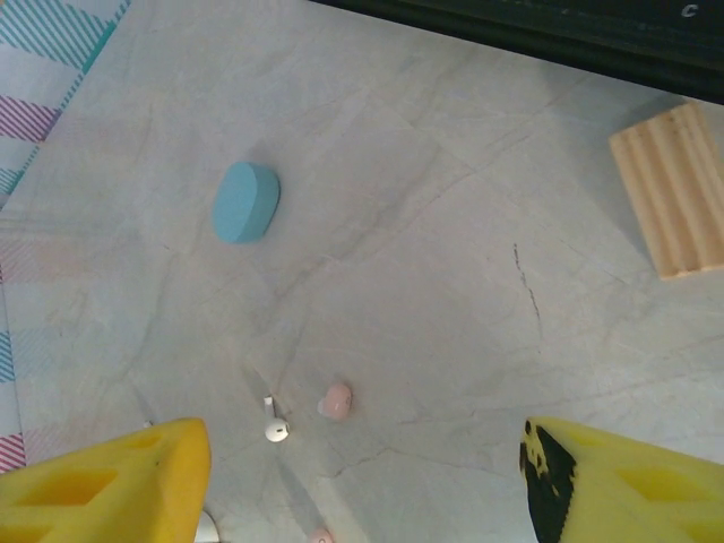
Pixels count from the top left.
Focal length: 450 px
(1) Is the distance from the camera to the pink earbud at column 335, row 399 greater than the distance to the spot at pixel column 165, row 498? Answer yes or no.
Solution: yes
(2) depth of the teal case at column 246, row 201
Solution: ~298 mm
(3) camera to the white earbud at column 274, row 428 distance pls
Solution: ~306 mm
